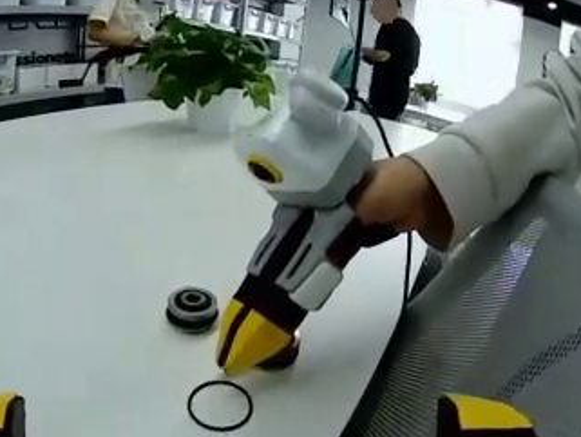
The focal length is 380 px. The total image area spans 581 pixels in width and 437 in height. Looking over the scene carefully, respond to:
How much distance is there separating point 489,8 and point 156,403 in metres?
5.631

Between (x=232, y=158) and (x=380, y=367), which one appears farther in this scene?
(x=232, y=158)

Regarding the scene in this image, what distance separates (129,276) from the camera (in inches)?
13.76

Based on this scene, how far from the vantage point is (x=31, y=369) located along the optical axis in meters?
0.217

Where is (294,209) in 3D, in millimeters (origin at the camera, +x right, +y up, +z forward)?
(3, 7, 282)

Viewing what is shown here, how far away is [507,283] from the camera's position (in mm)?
258

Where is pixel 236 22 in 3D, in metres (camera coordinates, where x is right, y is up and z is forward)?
(-0.471, 1.849, 3.257)

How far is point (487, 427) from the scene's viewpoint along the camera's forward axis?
0.081m

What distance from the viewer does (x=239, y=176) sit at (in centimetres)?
67.0

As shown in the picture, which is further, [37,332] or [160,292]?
[160,292]

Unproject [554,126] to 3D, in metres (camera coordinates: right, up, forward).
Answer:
(0.252, 0.087, 0.291)

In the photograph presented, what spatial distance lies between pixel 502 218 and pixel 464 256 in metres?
0.055

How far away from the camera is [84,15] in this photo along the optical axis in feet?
6.515

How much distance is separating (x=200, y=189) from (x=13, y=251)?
309 mm

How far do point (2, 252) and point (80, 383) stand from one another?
22.4 cm

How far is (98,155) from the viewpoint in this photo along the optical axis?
701 millimetres

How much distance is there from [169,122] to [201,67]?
0.251 m

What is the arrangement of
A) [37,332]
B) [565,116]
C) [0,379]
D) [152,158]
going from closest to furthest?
[0,379], [37,332], [565,116], [152,158]

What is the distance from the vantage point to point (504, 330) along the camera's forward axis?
22.3 cm

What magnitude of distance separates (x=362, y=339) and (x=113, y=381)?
20.9 cm

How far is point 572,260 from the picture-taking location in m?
0.199

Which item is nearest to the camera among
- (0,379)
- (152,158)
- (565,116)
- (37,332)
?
(0,379)

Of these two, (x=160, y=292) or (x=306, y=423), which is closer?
(x=306, y=423)
